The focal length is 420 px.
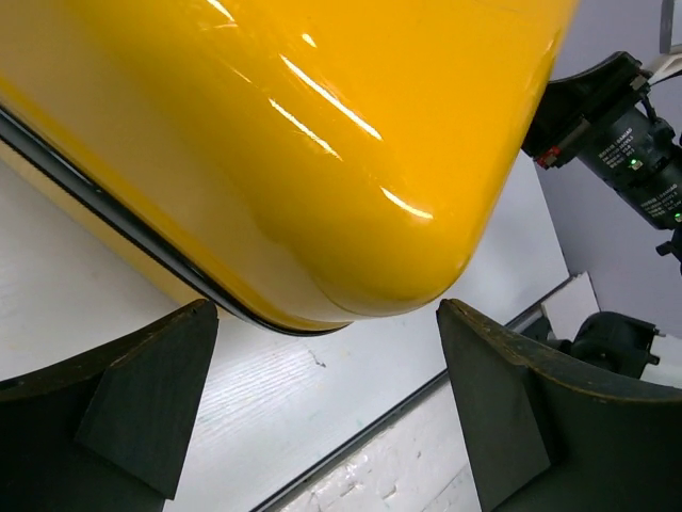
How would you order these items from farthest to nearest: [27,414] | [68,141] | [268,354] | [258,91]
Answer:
1. [268,354]
2. [68,141]
3. [258,91]
4. [27,414]

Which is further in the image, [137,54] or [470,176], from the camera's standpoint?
[470,176]

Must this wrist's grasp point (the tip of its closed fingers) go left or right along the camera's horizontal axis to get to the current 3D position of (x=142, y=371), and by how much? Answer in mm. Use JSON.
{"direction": "left", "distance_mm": 41}

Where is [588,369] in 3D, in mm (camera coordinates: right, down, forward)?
(50, 22, 84)

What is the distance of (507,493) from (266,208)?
99 mm

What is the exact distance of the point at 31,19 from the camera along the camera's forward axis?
0.369 ft

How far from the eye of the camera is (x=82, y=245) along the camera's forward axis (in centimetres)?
26.0

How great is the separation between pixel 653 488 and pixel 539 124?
362mm

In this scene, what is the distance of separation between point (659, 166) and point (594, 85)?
0.280ft

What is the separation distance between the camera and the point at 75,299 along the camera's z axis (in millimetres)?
252

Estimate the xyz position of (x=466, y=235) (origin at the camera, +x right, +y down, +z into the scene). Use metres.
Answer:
(0.044, -0.010, 0.149)

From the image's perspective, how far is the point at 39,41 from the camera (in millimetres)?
117

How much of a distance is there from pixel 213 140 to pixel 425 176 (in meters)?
0.069

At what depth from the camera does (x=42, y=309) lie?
241mm

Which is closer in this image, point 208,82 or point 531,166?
point 208,82

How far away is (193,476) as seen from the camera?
0.276 metres

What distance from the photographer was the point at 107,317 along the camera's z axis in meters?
0.261

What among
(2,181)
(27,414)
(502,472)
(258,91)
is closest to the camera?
(27,414)

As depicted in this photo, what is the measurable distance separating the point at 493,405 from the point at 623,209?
0.728 m

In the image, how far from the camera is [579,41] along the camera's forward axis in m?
0.664

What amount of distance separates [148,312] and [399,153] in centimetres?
21.5

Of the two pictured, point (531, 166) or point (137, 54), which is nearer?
point (137, 54)

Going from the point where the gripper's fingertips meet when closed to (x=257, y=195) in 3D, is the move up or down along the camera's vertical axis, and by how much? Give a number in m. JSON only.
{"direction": "up", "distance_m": 0.036}

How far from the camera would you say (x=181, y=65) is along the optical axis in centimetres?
11.2

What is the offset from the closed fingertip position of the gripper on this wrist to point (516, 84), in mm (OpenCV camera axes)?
(83, -96, 36)

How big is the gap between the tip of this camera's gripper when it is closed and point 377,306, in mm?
18

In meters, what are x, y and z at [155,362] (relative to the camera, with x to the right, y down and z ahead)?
(-0.047, 0.025, 0.102)
